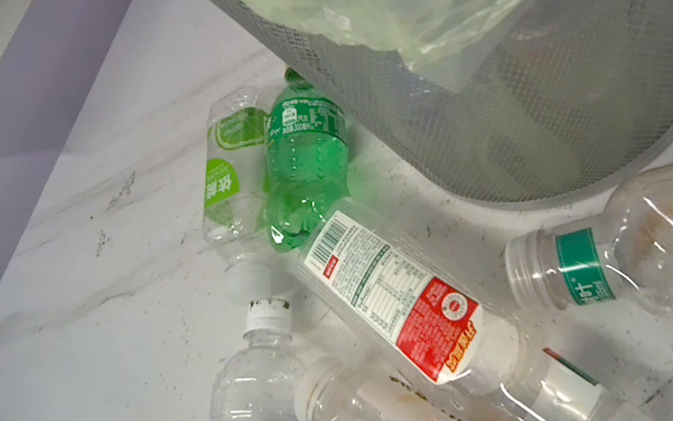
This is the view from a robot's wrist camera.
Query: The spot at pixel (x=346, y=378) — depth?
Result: 32.5 cm
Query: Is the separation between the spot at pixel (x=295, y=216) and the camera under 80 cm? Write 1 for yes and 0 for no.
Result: 1
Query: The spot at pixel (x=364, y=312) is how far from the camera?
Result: 31.3 cm
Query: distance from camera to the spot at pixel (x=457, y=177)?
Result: 31.2 cm
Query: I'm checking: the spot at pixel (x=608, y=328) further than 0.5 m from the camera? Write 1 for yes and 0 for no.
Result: 0
